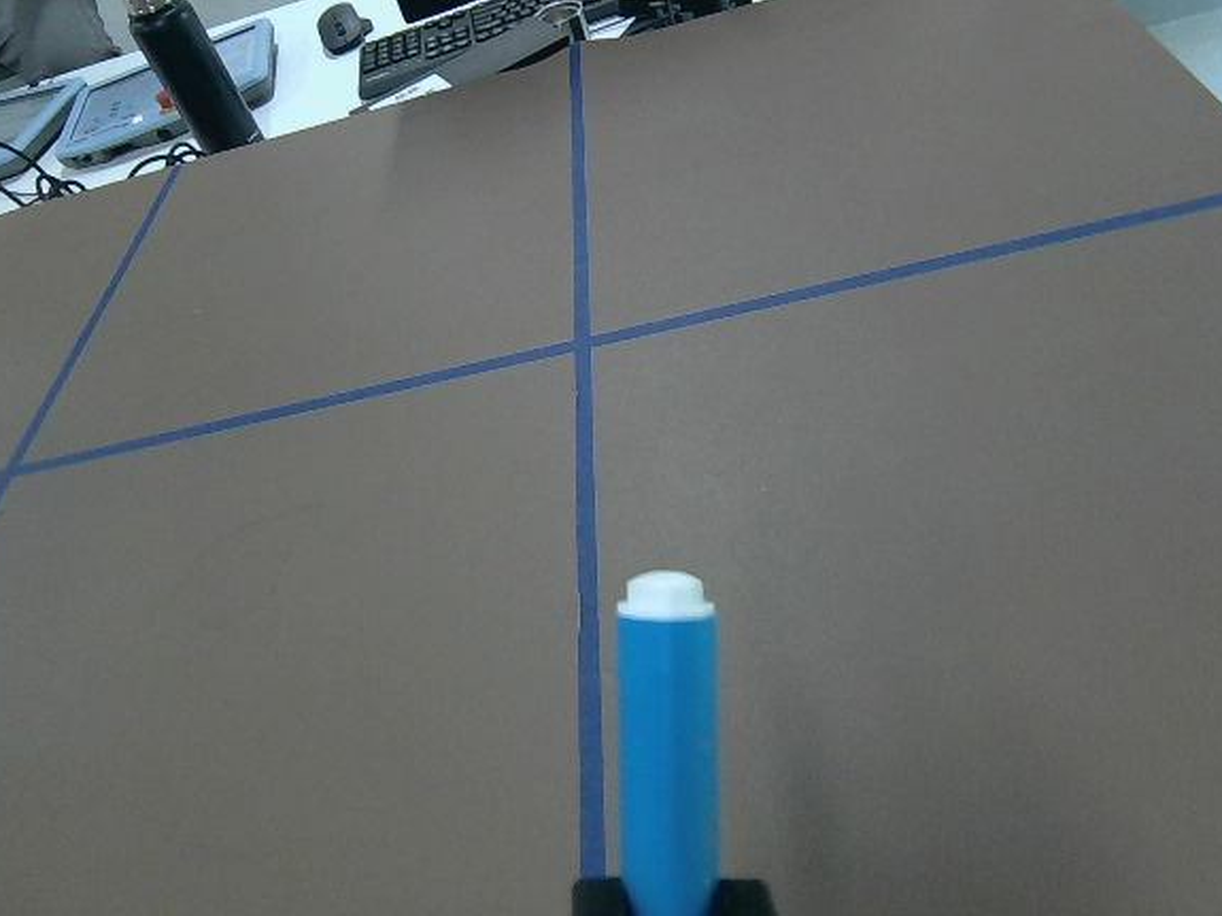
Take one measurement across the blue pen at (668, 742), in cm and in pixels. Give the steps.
Real span ≈ 2.1 cm
Endpoints: (620, 743), (718, 742)
Span in the image = sqrt((718 - 620)^2 + (743 - 742)^2) = 98 px
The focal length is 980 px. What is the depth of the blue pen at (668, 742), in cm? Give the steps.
Depth = focal length * real span / span in the image = 980 * 2.1 / 98 = 21.0 cm
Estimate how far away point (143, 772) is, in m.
0.45
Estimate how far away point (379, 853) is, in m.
0.40
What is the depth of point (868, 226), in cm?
62.6
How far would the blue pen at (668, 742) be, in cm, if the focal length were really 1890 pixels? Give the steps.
Depth = focal length * real span / span in the image = 1890 * 2.1 / 98 = 40.5 cm
